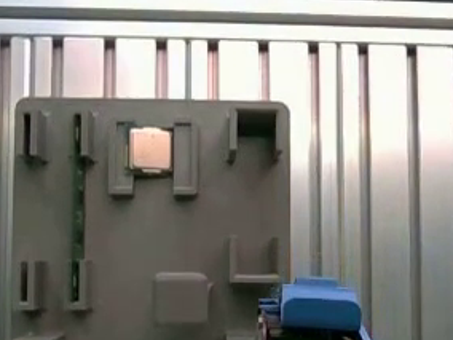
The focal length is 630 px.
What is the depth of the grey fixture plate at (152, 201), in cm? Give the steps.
True size ~ 20.3 cm
Edges: (13, 242), (288, 247)
Size in the image = sqrt((288 - 13)**2 + (247 - 242)**2) = 275 px
Depth = focal length * true size / size in the image = 630 * 20.3 / 275 = 46.5 cm
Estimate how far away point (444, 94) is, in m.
0.50
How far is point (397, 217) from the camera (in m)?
0.49
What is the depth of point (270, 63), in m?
0.49
